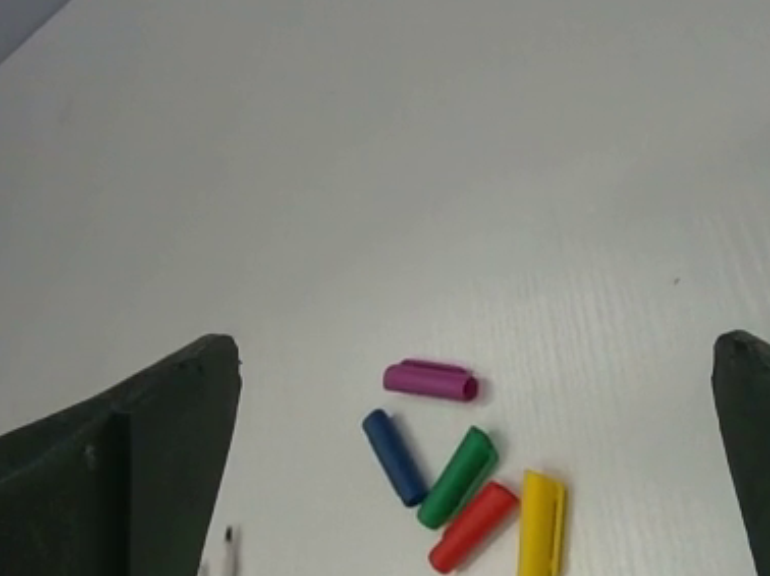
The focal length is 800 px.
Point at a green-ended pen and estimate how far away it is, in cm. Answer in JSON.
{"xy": [473, 458], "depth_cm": 29.8}
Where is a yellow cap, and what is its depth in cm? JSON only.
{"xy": [540, 493], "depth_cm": 27.6}
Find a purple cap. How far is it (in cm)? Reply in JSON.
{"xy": [422, 377], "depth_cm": 32.0}
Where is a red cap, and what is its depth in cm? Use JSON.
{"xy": [496, 499], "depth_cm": 28.7}
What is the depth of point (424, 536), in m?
0.311
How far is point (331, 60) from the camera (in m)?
0.423
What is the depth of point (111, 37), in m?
0.592
